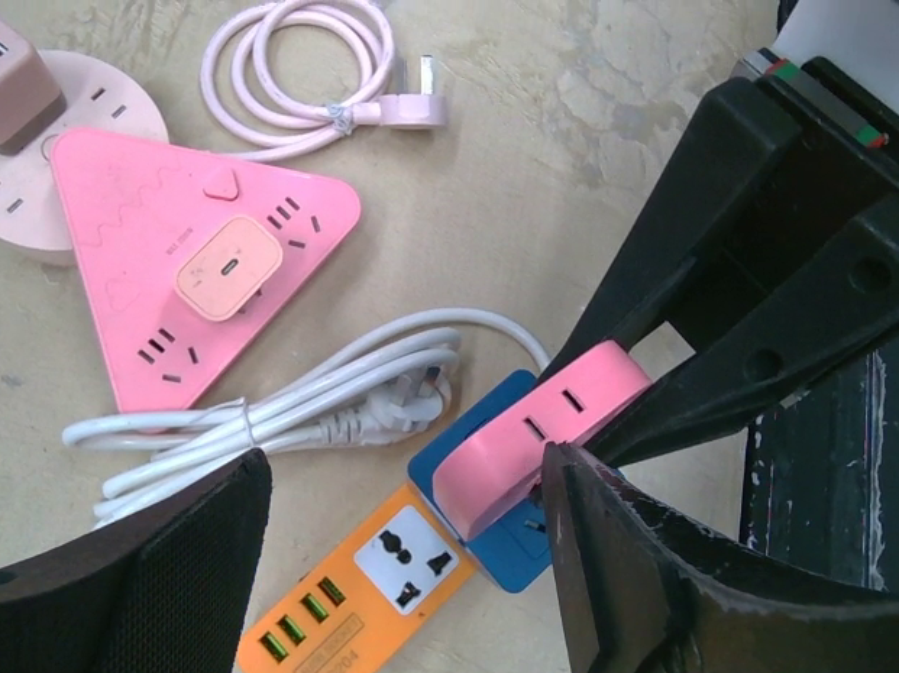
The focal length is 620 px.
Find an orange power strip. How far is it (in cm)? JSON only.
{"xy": [355, 608], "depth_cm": 25.9}
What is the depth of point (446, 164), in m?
0.35
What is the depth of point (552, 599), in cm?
29.6
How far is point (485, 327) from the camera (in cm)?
32.8
